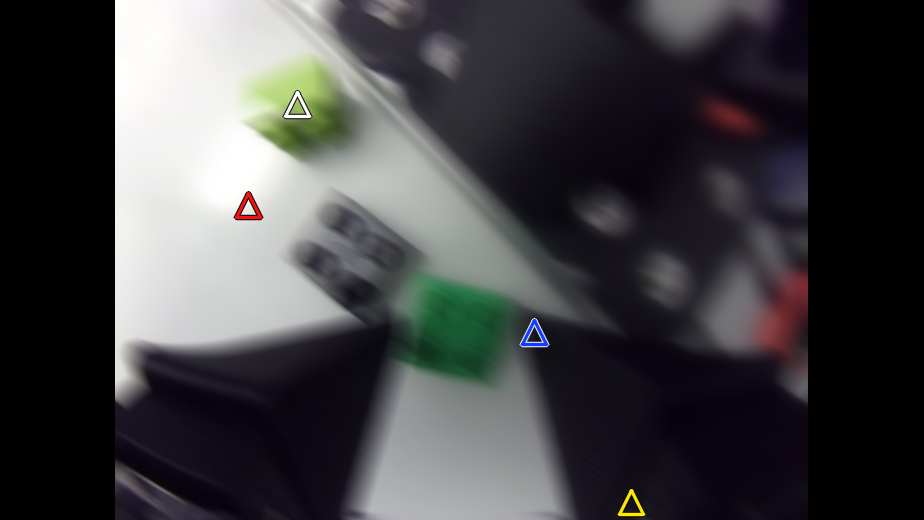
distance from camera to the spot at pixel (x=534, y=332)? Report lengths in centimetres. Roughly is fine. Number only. 10
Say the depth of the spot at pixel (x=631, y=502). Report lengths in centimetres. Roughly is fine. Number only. 4
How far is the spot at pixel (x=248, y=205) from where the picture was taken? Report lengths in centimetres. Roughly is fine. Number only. 13
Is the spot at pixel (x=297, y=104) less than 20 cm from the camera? Yes.
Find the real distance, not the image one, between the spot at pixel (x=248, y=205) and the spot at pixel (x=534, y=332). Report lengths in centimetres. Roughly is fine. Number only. 13
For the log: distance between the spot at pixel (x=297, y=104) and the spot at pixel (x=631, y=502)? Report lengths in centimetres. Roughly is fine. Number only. 14
